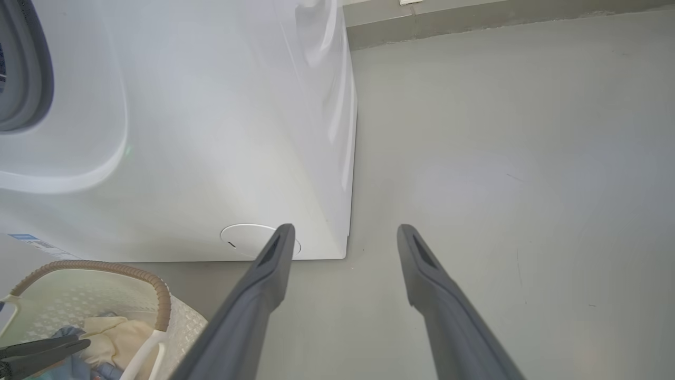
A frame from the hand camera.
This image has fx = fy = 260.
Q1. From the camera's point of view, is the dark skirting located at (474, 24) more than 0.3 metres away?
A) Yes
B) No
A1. A

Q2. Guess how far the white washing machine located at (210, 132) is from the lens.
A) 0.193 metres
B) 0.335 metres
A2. A

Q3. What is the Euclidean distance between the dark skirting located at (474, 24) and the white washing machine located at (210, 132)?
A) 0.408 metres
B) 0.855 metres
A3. B

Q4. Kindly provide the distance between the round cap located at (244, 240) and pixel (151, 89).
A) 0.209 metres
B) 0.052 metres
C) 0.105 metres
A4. A

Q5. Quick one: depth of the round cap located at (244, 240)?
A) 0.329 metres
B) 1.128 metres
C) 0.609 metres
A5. A

